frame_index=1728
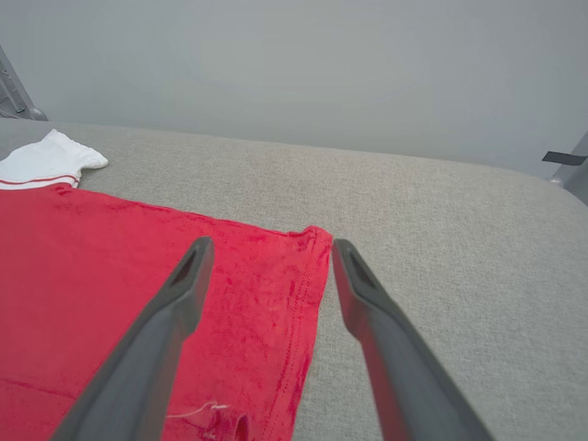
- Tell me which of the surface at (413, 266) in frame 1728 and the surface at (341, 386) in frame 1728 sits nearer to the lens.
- the surface at (341, 386) in frame 1728
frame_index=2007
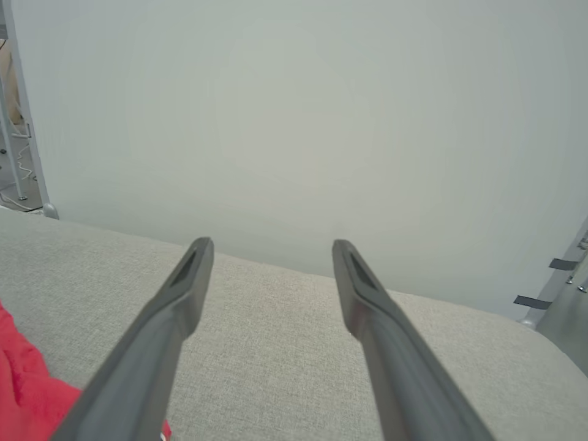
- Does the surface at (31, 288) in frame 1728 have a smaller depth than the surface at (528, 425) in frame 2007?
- yes
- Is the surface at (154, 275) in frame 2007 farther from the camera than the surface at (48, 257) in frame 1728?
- yes
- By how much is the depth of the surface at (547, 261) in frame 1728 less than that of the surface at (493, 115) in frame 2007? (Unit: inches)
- 8.7 inches
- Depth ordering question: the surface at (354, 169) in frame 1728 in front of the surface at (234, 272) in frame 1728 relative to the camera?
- no
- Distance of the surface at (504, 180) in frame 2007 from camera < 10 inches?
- no
